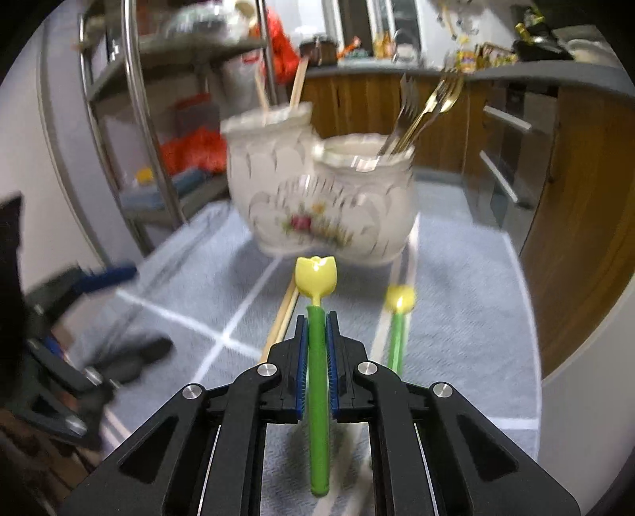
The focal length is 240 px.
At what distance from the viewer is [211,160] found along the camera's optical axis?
0.588 metres

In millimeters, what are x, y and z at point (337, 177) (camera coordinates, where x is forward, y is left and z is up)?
(170, -14, 62)

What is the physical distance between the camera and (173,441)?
1.71 inches

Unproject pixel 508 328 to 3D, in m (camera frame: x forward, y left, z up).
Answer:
(0.144, -0.150, -0.051)

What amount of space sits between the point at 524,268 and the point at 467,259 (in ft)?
1.594

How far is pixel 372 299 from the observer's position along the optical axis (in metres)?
0.189

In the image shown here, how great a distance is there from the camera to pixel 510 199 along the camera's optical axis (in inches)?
20.29

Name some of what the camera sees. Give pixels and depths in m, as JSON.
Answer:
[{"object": "tulip-shaped utensil", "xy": [316, 278], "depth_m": 0.123}]

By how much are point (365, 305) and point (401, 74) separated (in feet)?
5.054

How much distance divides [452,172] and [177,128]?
1587 mm

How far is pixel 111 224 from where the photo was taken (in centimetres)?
60.7

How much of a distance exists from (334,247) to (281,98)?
1656 millimetres

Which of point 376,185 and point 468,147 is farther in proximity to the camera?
point 468,147

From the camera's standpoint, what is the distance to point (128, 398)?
0.422 ft

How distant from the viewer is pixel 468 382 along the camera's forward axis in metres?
0.123

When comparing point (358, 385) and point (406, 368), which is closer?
point (358, 385)

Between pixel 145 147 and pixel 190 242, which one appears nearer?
pixel 190 242

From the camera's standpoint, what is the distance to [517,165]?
52.4 cm
